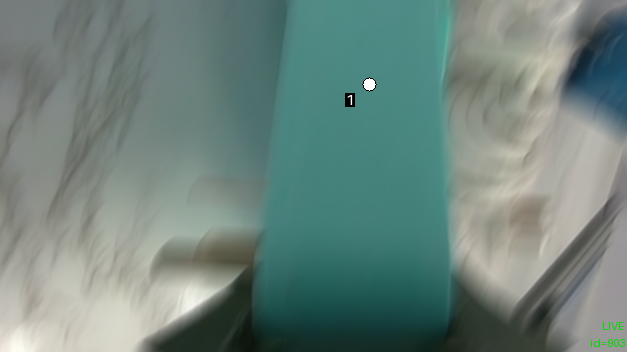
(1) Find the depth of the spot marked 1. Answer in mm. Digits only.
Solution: 107
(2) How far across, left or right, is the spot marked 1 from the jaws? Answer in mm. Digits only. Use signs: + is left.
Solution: -3
